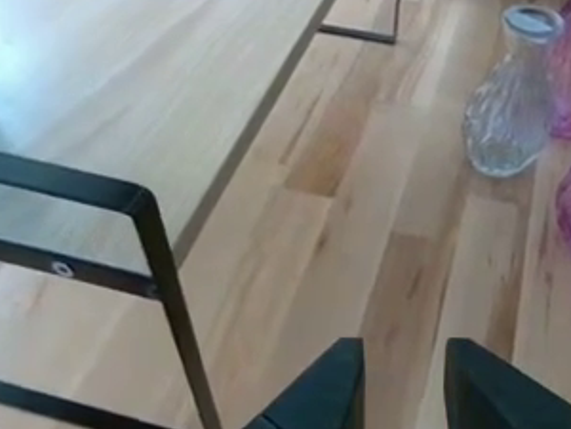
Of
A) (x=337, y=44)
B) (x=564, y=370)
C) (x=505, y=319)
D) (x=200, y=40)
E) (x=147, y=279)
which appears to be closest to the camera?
(x=147, y=279)

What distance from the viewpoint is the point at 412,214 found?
0.41 meters

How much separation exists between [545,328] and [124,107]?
25.6 centimetres

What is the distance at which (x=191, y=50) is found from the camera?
290mm

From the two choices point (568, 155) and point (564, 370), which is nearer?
point (564, 370)

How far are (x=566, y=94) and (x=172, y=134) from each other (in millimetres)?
319

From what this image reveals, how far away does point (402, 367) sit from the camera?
333 millimetres

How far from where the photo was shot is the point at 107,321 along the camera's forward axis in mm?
365

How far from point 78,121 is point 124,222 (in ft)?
0.21

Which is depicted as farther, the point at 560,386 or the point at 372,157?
the point at 372,157

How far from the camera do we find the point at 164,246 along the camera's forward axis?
7.61 inches

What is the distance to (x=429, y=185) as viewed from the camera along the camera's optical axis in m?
0.43

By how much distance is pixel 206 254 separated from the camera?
397mm

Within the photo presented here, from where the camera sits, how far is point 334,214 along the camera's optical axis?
1.365 ft

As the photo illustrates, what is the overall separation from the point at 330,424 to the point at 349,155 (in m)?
0.40

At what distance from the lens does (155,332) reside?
0.36m

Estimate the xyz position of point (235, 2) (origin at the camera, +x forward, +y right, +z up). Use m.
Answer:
(0.319, -0.024, 0.104)

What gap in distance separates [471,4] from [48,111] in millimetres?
475

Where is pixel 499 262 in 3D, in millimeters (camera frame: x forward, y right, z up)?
(381, 137, -30)

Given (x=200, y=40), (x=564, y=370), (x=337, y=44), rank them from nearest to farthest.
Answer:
(x=200, y=40)
(x=564, y=370)
(x=337, y=44)

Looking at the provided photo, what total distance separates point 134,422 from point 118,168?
0.15 meters

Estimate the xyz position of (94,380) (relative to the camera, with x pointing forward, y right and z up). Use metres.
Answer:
(0.339, -0.102, -0.089)

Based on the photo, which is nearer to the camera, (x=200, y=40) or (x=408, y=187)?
(x=200, y=40)
